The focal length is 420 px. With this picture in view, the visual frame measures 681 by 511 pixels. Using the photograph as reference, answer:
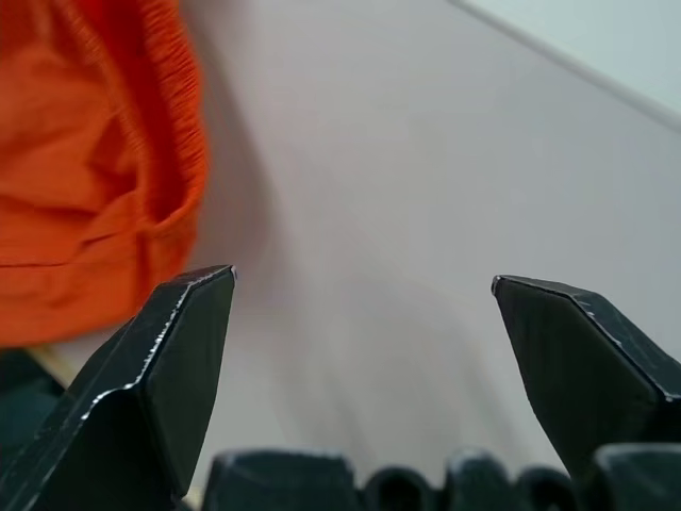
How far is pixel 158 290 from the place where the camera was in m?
0.08

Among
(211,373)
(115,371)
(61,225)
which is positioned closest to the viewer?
(115,371)

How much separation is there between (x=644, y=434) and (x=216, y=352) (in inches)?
2.86

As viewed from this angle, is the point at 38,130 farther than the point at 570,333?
Yes

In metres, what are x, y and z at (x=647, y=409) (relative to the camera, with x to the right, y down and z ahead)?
(0.043, 0.021, 0.058)

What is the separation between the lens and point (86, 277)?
0.716ft

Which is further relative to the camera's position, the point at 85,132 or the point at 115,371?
the point at 85,132

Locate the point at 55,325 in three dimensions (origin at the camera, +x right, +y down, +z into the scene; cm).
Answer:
(-14.1, 3.5, 21.1)

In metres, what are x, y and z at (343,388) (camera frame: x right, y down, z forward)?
(0.004, 0.070, 0.221)

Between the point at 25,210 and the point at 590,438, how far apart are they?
27.8 cm

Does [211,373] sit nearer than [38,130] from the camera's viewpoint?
Yes

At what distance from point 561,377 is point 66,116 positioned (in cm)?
29.9

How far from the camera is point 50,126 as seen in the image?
25.7 cm

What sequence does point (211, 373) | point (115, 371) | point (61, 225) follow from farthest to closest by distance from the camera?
point (61, 225), point (211, 373), point (115, 371)

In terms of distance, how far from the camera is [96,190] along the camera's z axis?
241mm

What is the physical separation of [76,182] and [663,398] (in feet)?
0.91

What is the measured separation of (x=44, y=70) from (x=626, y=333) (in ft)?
1.12

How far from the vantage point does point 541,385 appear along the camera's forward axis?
8.2cm

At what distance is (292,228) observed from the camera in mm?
250

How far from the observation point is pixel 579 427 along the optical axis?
70 mm

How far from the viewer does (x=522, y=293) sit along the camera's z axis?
91mm

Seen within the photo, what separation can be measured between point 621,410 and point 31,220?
274mm

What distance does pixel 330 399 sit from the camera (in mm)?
219
